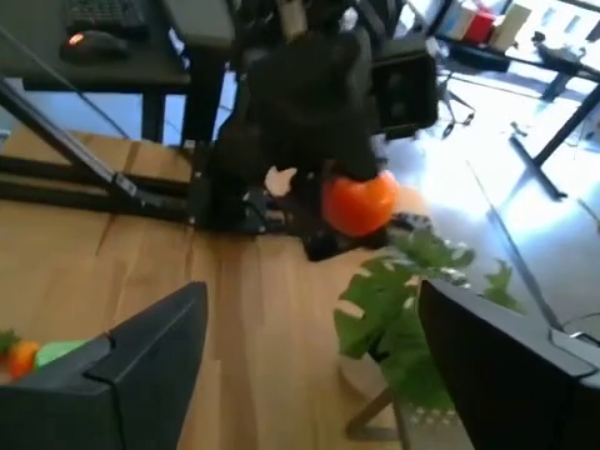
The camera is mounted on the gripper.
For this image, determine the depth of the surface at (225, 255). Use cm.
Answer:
59.5
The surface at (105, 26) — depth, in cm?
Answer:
78.0
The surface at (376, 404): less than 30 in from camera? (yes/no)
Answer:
yes
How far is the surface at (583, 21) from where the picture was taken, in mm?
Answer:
3411
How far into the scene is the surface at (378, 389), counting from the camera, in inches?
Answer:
18.6
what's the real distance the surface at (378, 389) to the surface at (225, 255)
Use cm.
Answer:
27.7
